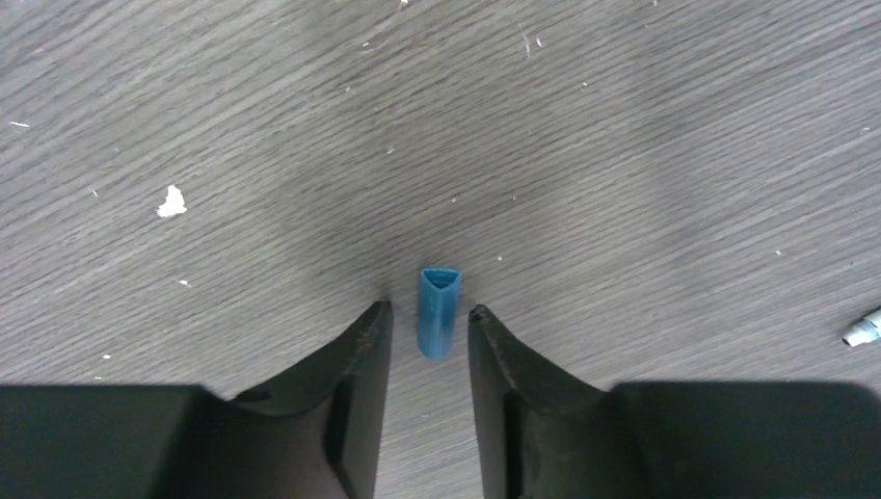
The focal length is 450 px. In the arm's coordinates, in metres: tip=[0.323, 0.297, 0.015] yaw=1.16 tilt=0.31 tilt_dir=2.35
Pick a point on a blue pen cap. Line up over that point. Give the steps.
Blue pen cap: at (438, 280)
Spot straight below the gripper: (425, 309)
Offset right in the picture ≈ 0.003 m
Offset up in the picture ≈ 0.012 m
Picture right, in the arm's axes = (cos(yaw), sin(yaw)) = (cos(1.16), sin(1.16)) = (0.399, 0.917)
Picture up, in the arm's axes = (-sin(yaw), cos(yaw)) = (-0.917, 0.399)
Move = offset right × picture right + offset up × picture up = 0.003 × (0.399, 0.917) + 0.012 × (-0.917, 0.399) = (-0.010, 0.008) m
New position = tip + move = (0.323, 0.297) + (-0.010, 0.008) = (0.313, 0.305) m
Length of the move = √((-0.010)² + 0.008²) = 0.013 m
Already lined up (within 0.02 m)? 0.013 < 0.02, so yes
